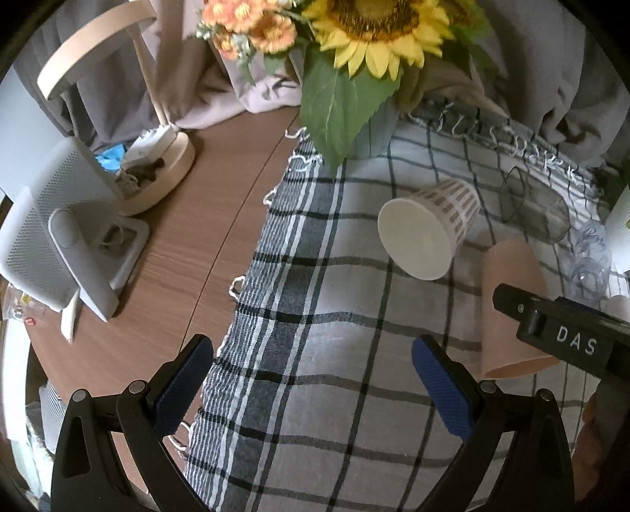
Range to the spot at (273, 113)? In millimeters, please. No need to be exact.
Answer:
around 369 millimetres
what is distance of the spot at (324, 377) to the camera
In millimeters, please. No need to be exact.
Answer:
around 174 millimetres
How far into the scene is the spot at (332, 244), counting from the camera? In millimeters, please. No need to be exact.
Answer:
around 225 millimetres
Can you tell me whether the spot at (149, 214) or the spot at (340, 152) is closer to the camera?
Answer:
the spot at (340, 152)
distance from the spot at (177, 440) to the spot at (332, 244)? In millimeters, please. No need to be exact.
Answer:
around 243 millimetres
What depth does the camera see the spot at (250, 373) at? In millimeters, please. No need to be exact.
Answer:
around 180 millimetres
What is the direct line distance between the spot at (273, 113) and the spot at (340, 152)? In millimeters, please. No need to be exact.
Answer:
around 289 millimetres
